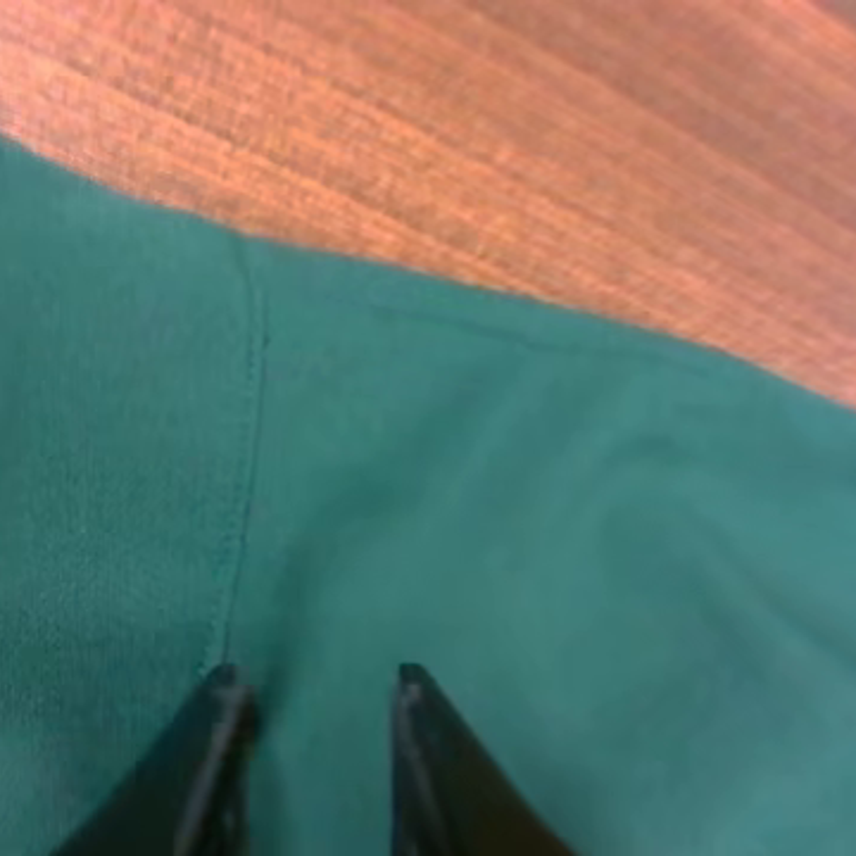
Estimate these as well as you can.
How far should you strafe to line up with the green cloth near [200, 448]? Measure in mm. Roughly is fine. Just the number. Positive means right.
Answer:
-20
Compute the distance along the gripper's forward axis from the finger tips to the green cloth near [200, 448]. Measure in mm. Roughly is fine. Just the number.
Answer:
42
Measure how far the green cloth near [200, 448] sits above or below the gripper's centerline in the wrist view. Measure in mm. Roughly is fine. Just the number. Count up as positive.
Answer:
14
